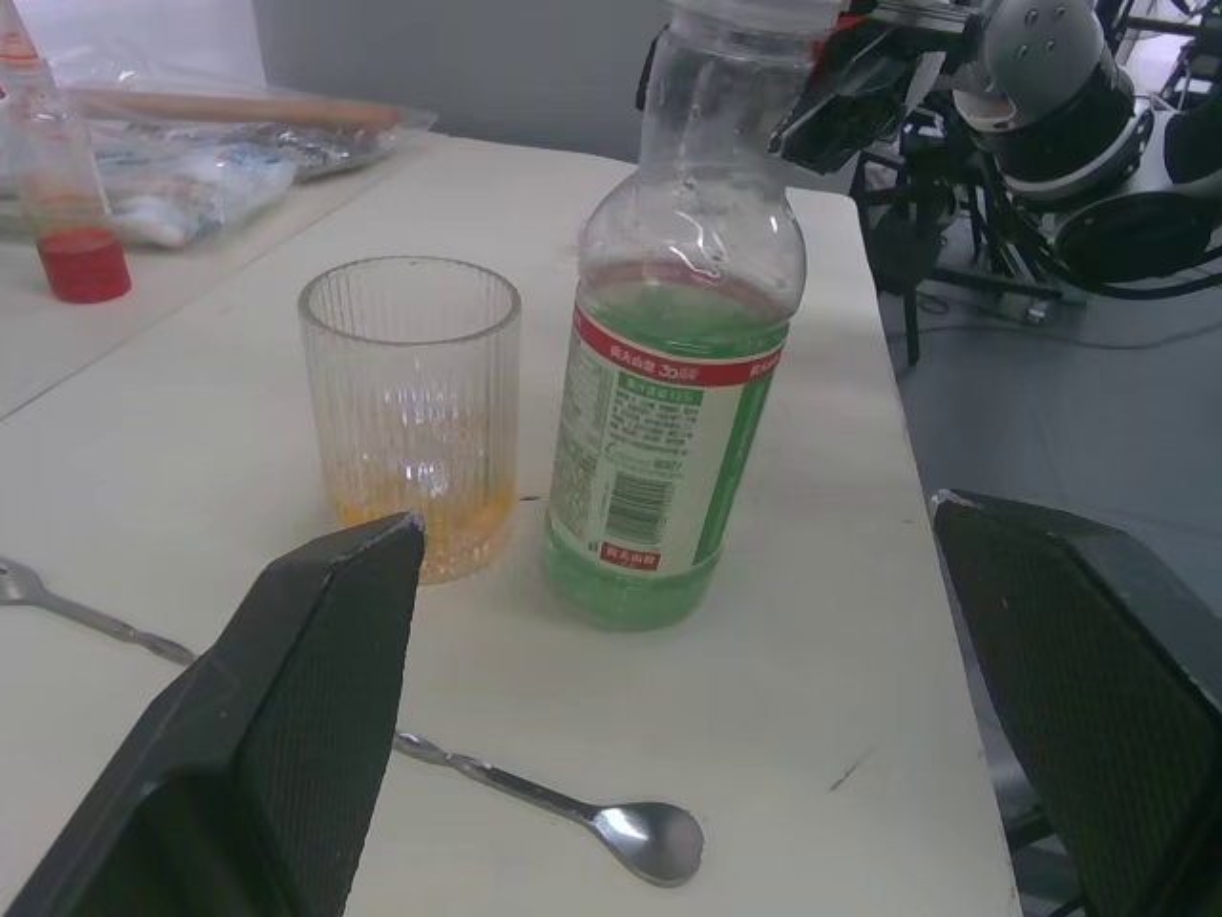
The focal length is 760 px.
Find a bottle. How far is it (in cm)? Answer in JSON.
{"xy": [694, 253], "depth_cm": 18.7}
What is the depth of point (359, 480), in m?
0.24
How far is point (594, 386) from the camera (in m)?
0.21
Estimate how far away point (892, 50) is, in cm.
20.5
